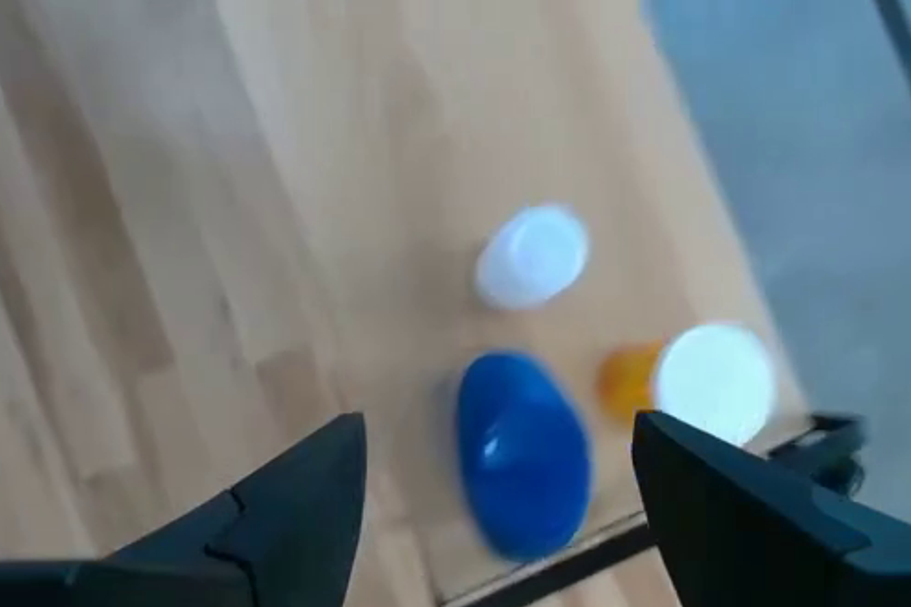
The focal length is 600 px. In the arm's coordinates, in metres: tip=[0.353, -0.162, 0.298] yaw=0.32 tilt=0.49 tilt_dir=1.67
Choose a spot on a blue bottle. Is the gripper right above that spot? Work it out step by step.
Blue bottle: at (524, 460)
Where the gripper would land: (457, 421)
Offset right in the image ≈ 0.018 m
Offset up in the image ≈ -0.011 m
Image right, in the arm's axes = (cos(yaw), sin(yaw)) = (cos(0.32), sin(0.32)) = (0.949, 0.315)
Image up, in the arm's axes = (-sin(yaw), cos(yaw)) = (-0.315, 0.949)
Move = offset right × image right + offset up × image up = 0.018 × (0.949, 0.315) + (-0.011) × (-0.315, 0.949) = (0.021, -0.005) m
Goal = tip + move = (0.353, -0.162) + (0.021, -0.005) = (0.374, -0.167) m
Length of the move = √(0.021² + (-0.005)²) = 0.022 m
Lined up (within 0.02 m)? 0.022 ≥ 0.02, so no
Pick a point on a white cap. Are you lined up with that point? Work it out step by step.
White cap: at (533, 259)
Where the gripper would land: (457, 421)
Offset right in the image ≈ 0.029 m
Offset up in the image ≈ 0.057 m
Image right, in the arm's axes = (cos(yaw), sin(yaw)) = (cos(0.32), sin(0.32)) = (0.949, 0.315)
Image up, in the arm's axes = (-sin(yaw), cos(yaw)) = (-0.315, 0.949)
Move = offset right × image right + offset up × image up = 0.029 × (0.949, 0.315) + 0.057 × (-0.315, 0.949) = (0.010, 0.063) m
Goal = tip + move = (0.353, -0.162) + (0.010, 0.063) = (0.363, -0.099) m
Length of the move = √(0.010² + 0.063²) = 0.064 m
Lined up (within 0.02 m)? 0.064 ≥ 0.02, so no
